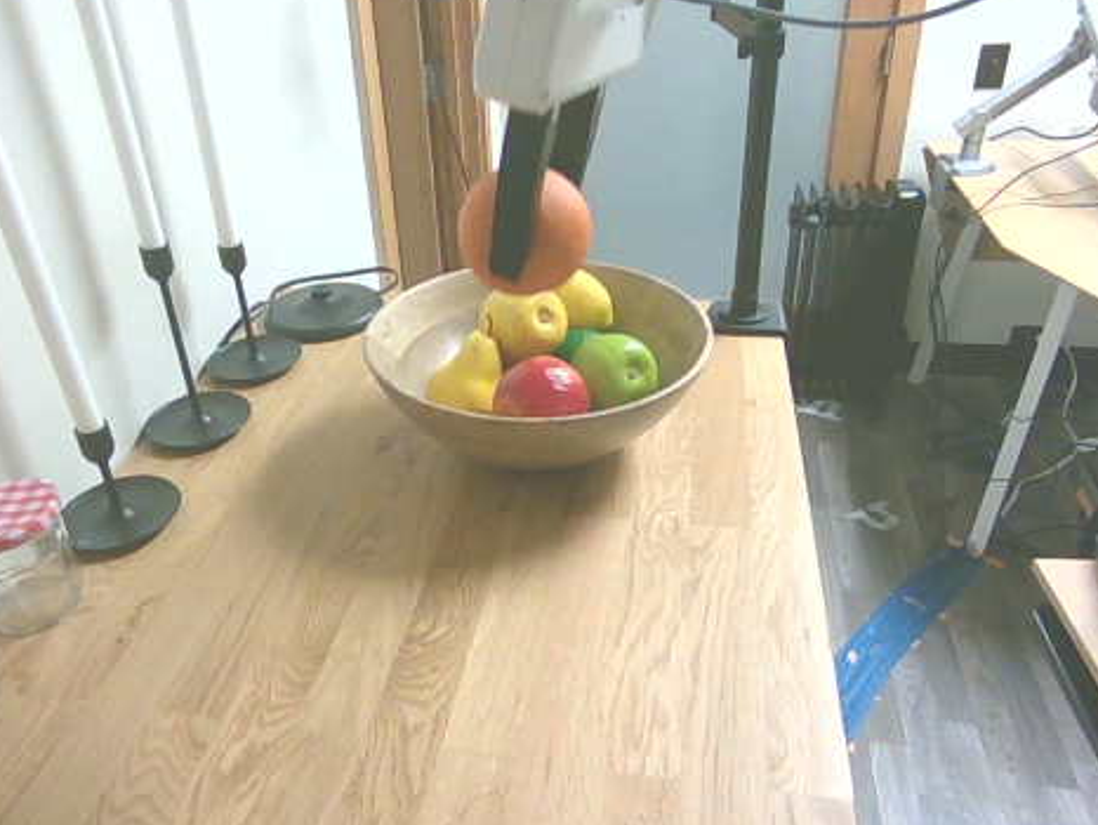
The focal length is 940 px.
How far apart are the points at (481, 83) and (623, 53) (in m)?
0.145
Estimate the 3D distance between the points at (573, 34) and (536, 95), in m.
0.039
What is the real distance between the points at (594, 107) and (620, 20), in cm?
5.3
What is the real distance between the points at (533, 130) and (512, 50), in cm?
6.5
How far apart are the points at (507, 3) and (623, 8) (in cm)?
12.2
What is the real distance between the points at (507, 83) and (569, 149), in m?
0.142
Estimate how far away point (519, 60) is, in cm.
40.7
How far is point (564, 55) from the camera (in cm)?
42.4
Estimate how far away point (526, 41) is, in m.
0.404
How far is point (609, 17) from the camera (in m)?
0.477
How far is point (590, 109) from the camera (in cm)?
53.5
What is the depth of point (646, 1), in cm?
54.4
